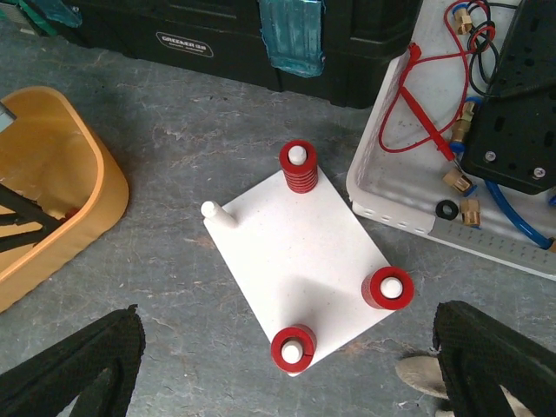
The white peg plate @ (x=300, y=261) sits 0.295 m from the camera.
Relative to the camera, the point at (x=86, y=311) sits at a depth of 0.322 m.
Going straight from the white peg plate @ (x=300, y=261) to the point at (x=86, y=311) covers 0.212 m.
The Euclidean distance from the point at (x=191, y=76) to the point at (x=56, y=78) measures 0.177 m.
